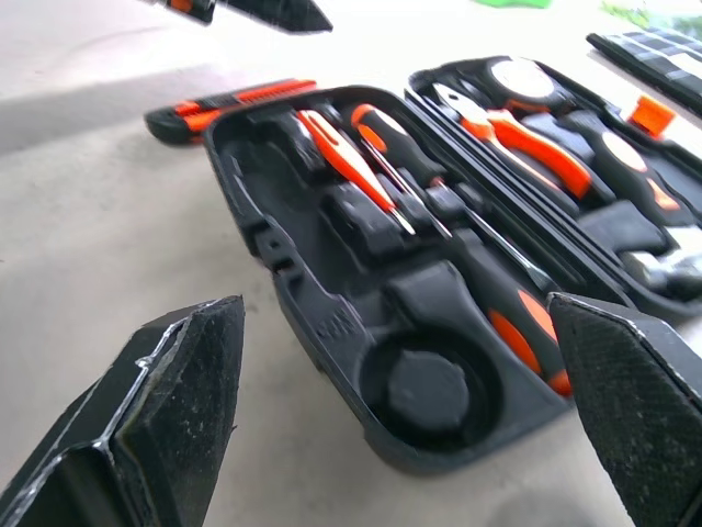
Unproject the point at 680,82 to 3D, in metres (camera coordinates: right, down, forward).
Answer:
(0.304, -0.168, 0.390)

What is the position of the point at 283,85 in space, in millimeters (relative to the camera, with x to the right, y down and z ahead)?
(-49, -140, 333)

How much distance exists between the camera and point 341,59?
389 mm

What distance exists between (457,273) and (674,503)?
153 millimetres

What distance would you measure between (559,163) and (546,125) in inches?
1.54

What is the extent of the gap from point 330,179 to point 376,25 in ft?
0.882

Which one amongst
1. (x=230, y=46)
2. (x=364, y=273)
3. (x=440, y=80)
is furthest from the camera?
(x=230, y=46)

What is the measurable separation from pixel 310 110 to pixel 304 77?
86mm

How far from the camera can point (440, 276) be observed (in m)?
0.210

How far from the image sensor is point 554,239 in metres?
0.224

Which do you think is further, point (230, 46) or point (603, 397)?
point (230, 46)

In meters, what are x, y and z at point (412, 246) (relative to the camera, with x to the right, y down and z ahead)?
(0.035, -0.010, 0.228)

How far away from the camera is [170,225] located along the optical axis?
0.250 m

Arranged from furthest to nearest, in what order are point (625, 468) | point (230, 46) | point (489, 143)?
point (230, 46), point (489, 143), point (625, 468)

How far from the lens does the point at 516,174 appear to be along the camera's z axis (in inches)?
9.95

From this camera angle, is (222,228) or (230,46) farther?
(230,46)

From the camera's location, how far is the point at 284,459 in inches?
6.88

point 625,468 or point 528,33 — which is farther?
point 528,33

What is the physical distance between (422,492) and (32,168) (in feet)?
0.972

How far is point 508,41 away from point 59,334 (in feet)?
1.556

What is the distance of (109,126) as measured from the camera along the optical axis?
1.005 feet

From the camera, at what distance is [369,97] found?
0.302m

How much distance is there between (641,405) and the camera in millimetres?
67
